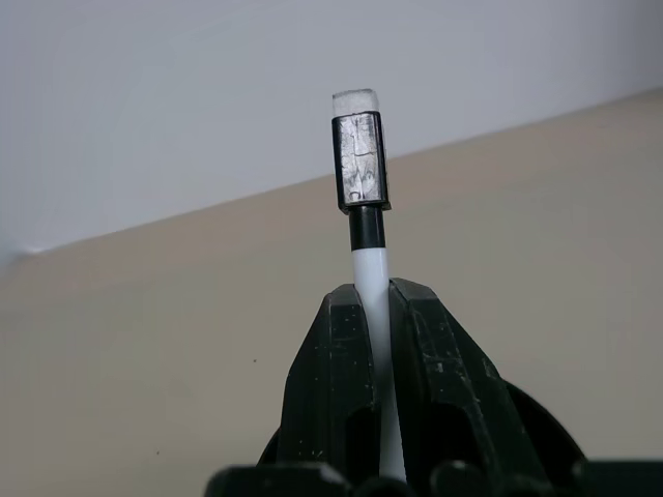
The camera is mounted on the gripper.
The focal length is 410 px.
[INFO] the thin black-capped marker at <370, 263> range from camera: 0.10 m
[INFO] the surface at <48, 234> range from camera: 0.57 m
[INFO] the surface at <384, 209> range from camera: 0.10 m
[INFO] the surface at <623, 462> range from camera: 0.05 m
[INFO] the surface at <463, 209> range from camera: 0.42 m
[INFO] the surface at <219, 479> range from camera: 0.05 m
